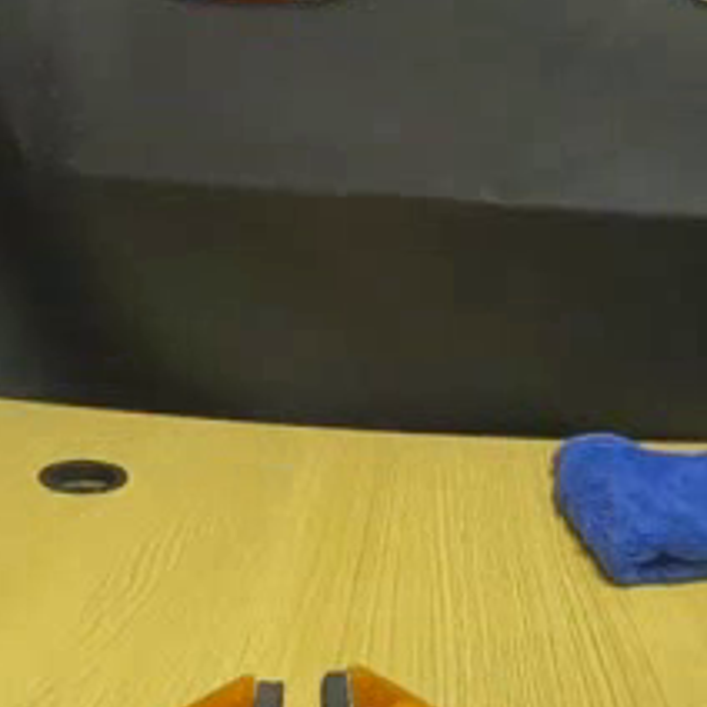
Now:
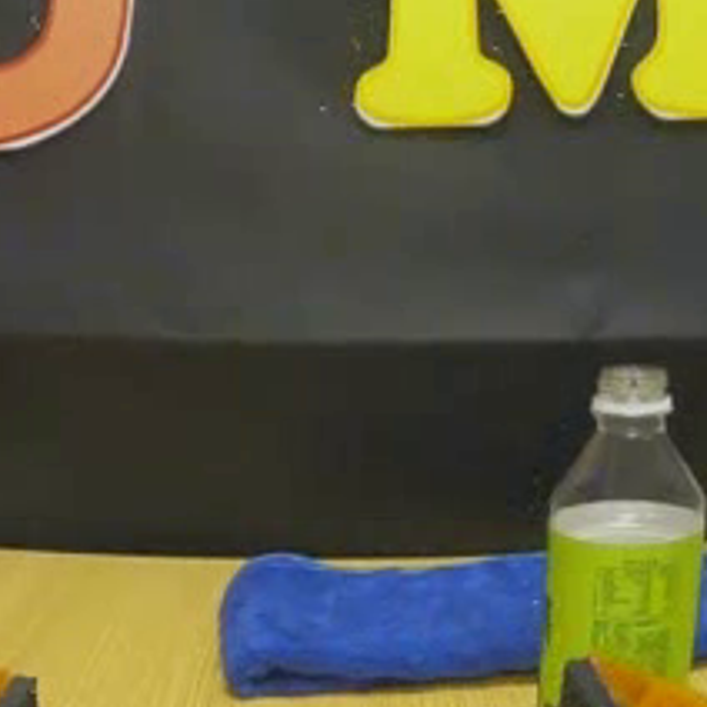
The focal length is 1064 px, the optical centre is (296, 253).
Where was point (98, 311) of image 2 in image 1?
[412, 176]
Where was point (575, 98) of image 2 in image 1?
out of view
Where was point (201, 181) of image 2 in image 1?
[528, 46]
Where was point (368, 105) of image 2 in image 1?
out of view
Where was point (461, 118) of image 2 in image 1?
out of view
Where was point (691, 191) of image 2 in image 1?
out of view
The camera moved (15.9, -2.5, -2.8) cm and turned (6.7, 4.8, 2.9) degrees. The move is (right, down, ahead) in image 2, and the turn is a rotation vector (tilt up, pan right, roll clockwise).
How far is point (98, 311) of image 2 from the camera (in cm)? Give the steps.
Same point in image 1: (412, 176)
Lens distortion: too large to triangulate
Depth by eye ~ 75.3 cm
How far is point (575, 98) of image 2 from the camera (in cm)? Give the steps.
Same point in image 1: out of view, so can't triangulate
Depth by eye ~ 71.2 cm
